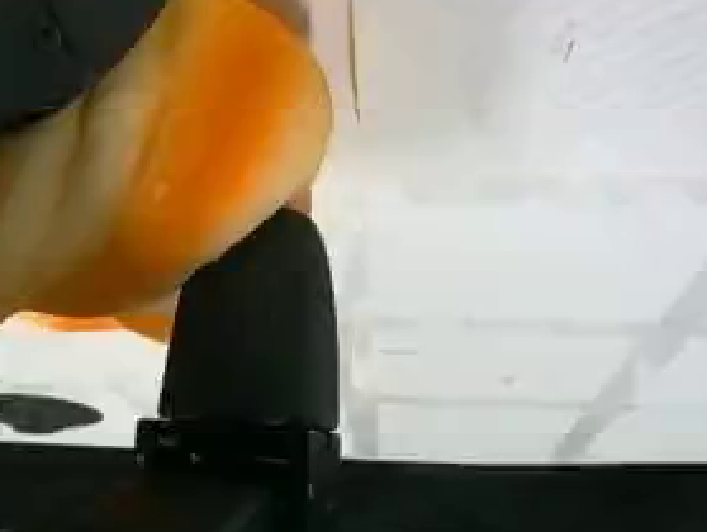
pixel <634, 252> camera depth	0.24 meters
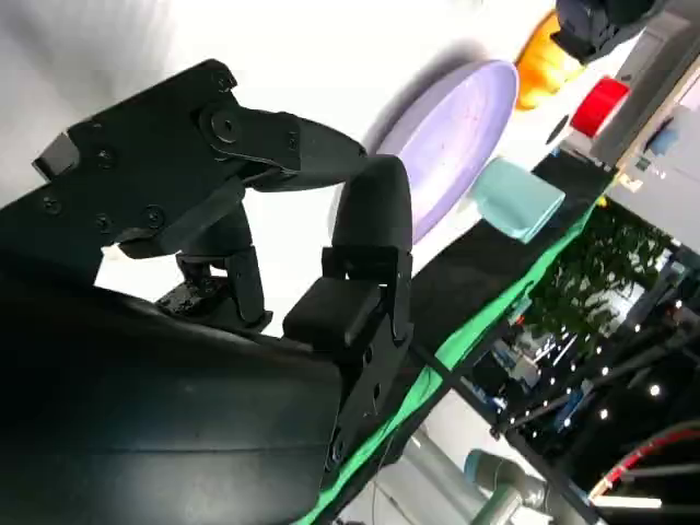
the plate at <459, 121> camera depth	0.38 meters
